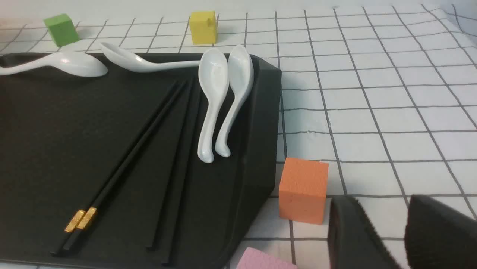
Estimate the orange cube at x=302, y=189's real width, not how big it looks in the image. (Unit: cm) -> Roughly 3.3 centimetres.
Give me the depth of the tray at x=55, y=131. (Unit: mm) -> Roughly 361 millimetres.
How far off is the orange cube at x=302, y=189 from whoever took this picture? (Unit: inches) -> Roughly 9.5 inches.
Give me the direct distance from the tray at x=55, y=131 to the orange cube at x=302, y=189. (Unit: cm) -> Roughly 27.2 centimetres.
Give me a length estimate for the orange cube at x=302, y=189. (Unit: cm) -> Roughly 4.8 centimetres.
